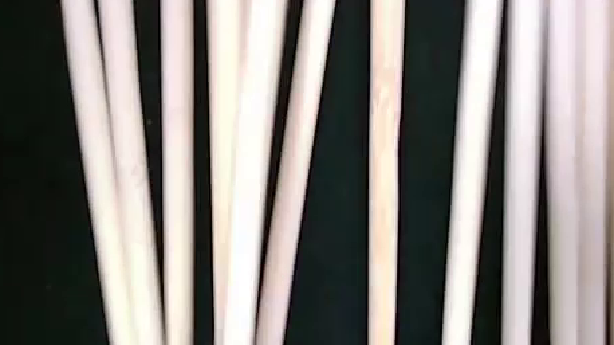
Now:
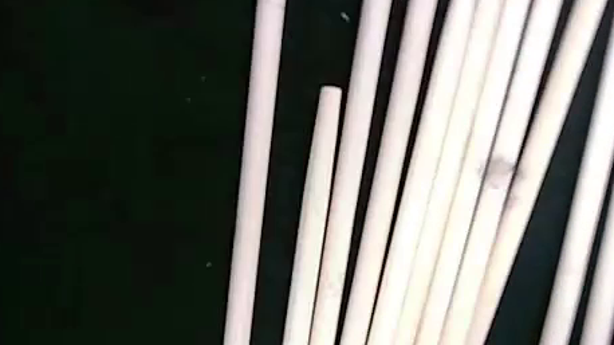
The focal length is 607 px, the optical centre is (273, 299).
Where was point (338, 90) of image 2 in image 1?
out of view
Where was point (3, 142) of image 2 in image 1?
out of view
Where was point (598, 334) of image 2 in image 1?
[471, 191]
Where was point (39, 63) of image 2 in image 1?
out of view
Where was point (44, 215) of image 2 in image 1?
out of view
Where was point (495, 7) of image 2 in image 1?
out of view
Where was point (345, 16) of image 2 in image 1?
out of view
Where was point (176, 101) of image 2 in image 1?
out of view
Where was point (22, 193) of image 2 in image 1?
out of view
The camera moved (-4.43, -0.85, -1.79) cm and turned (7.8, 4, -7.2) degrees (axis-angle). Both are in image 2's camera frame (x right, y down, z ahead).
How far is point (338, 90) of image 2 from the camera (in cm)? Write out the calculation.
Same point in image 1: out of view, so can't triangulate
Depth by eye ~ 12.9 cm
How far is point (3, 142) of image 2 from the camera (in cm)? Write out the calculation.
Same point in image 1: out of view, so can't triangulate
Depth by eye ~ 12.6 cm
